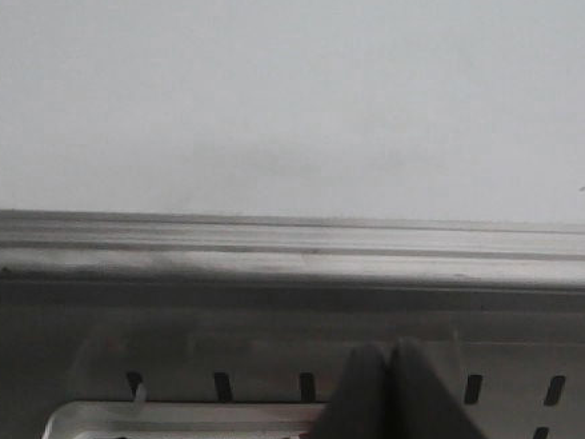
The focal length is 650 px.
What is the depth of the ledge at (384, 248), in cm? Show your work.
Real size ≈ 1.7 cm
Edges: (384, 281), (385, 223)
Size in pixels = √((385 − 384)² + (281 − 223)²) = 58 px
Depth = focal length × real size / size in pixels = 650 × 1.7 / 58 = 19.1 cm
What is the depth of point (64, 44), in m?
0.198
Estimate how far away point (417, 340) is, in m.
0.276
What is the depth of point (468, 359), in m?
0.289
